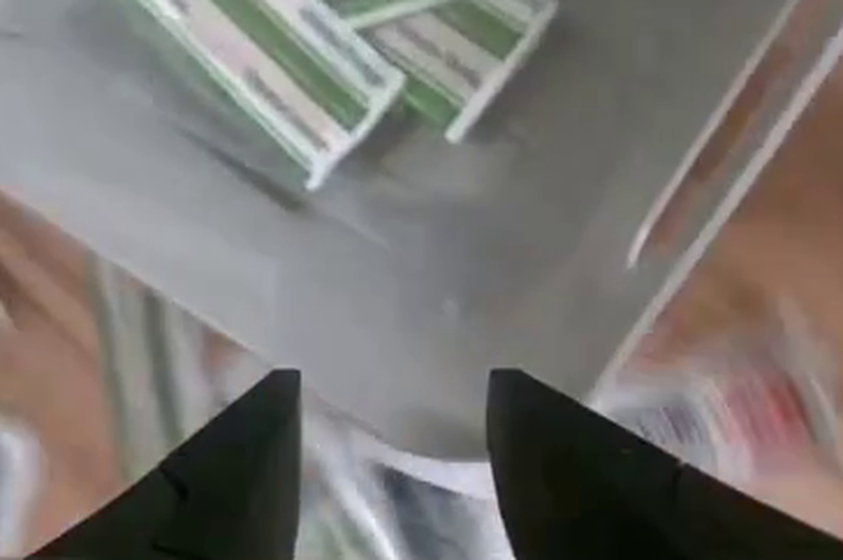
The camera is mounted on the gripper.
What's the camera's distance to the green-and-white strip packet @ <297, 70>, in centimetres?

17.4

Should the TCP slide left or right to align with the green-and-white strip packet @ <297, 70>?

left

